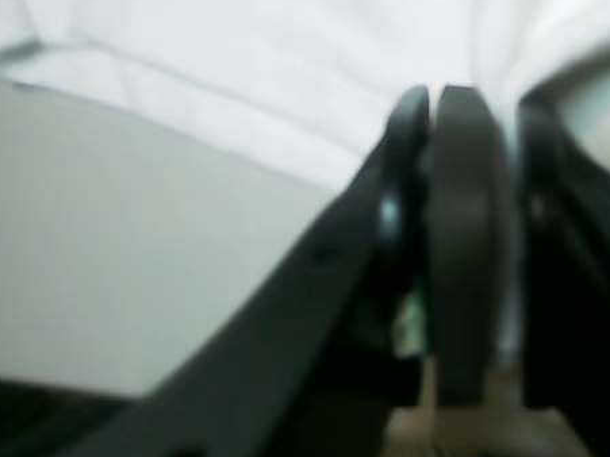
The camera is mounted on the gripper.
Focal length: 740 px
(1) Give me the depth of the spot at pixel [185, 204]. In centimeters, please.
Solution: It's roughly 15.5 centimeters from the lens.
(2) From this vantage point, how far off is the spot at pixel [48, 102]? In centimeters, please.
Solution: 17.1 centimeters, roughly.
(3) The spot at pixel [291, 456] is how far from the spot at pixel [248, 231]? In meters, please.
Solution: Best guess: 0.082 meters.
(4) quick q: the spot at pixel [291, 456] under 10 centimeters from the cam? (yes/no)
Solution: yes
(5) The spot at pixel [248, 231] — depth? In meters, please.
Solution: Maybe 0.146 meters.
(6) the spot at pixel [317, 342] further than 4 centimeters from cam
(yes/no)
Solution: yes
